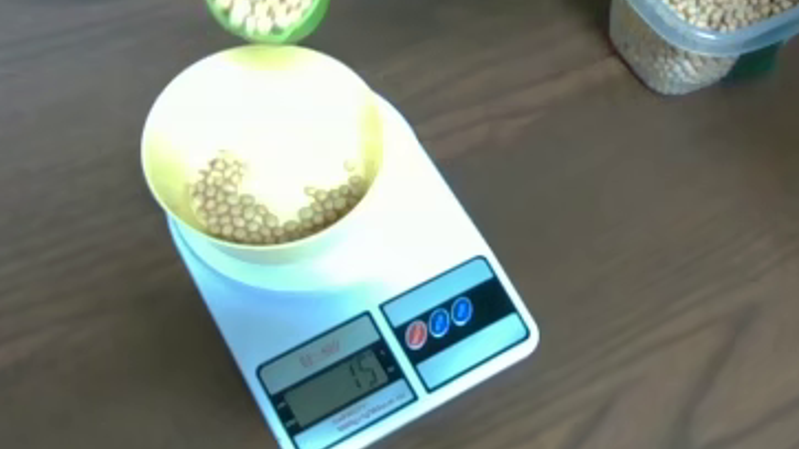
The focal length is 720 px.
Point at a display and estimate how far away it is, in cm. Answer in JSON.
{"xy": [353, 379], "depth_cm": 37.5}
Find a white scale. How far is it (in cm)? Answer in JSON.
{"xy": [368, 329], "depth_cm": 38.3}
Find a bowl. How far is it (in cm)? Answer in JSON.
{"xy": [269, 104], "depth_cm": 39.0}
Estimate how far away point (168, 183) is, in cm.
35.4
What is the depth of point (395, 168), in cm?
42.0
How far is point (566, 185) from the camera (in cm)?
45.5
